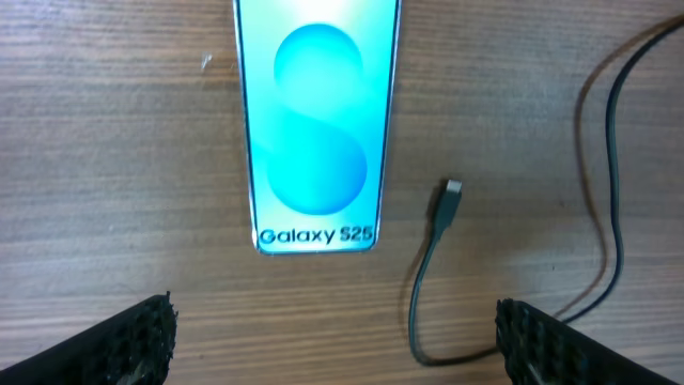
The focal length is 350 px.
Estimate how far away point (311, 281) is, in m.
0.22
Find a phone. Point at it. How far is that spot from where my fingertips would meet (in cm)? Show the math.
Where the fingertips would meet: at (339, 316), depth ≈ 9.5 cm
Phone: at (316, 44), depth ≈ 15.3 cm
Ahead = object depth - fingertip depth = 15.3 - 9.5 = 5.8 cm
Right of the fingertips ≈ -1.0 cm
Down from the fingertips ≈ -10.0 cm
Straight-line distance = √(ahead² + right² + down²) = √(5.8² + (-1.0)² + (-10.0)²) = 11.6 cm
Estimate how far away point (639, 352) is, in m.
0.32
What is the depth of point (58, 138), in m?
0.16
